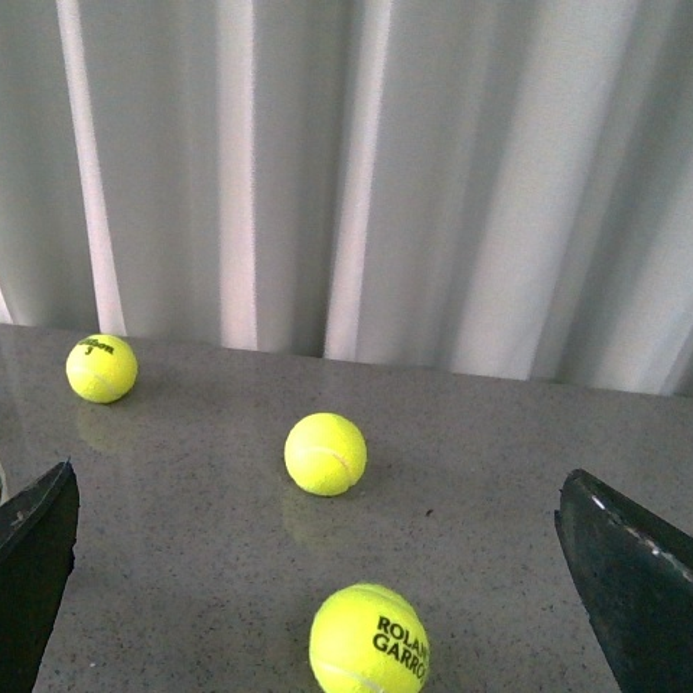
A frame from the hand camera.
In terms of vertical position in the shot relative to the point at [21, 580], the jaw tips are further up.
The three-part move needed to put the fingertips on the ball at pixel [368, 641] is 1.9 in right, 8.3 in down and 4.3 in forward.
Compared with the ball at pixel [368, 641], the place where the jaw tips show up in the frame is higher.
